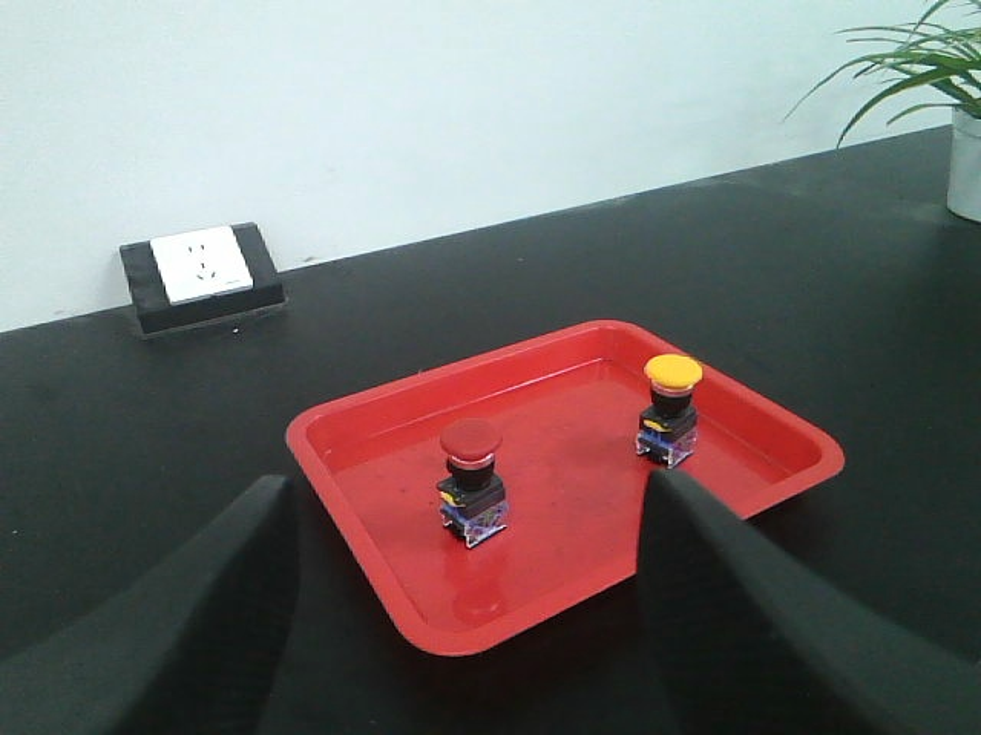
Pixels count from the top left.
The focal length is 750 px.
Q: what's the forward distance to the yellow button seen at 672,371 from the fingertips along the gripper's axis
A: Roughly 14.8 inches.
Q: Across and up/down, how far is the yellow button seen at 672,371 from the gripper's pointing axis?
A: It's 5.6 inches right and 5.7 inches down in the gripper's frame.
